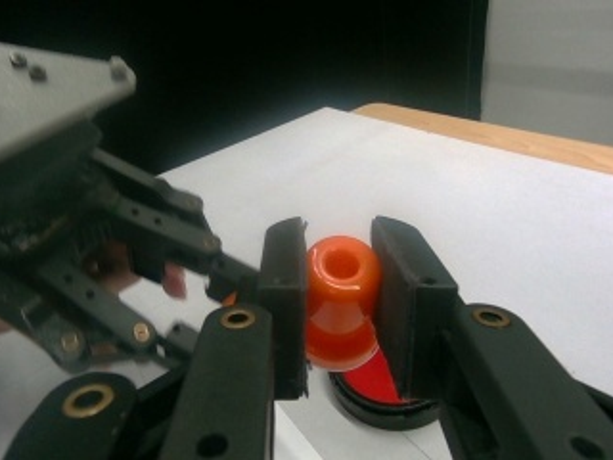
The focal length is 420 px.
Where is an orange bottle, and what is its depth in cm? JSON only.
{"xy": [341, 299], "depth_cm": 8.9}
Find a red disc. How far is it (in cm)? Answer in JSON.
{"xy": [372, 382], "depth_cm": 21.3}
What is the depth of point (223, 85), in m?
0.74
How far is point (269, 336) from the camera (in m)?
0.06
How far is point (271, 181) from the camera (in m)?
0.46
